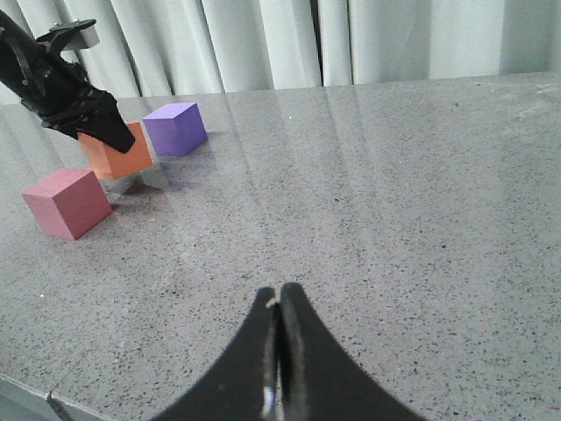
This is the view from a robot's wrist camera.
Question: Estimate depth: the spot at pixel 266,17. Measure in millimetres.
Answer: 755

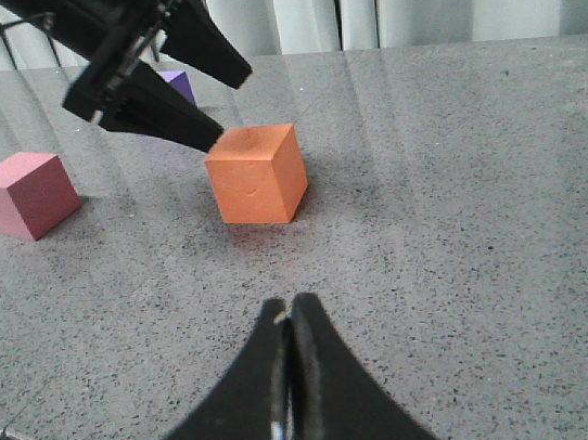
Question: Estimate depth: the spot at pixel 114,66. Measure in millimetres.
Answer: 329

